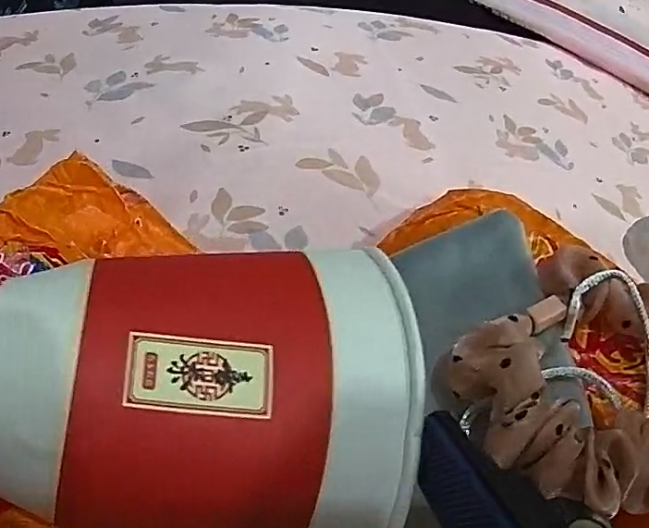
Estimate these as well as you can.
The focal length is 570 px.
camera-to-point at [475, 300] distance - 15.1 cm
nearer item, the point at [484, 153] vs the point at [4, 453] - the point at [4, 453]
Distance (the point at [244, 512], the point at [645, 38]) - 40.3 cm
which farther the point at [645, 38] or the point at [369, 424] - the point at [645, 38]
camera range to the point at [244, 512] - 9.9 cm
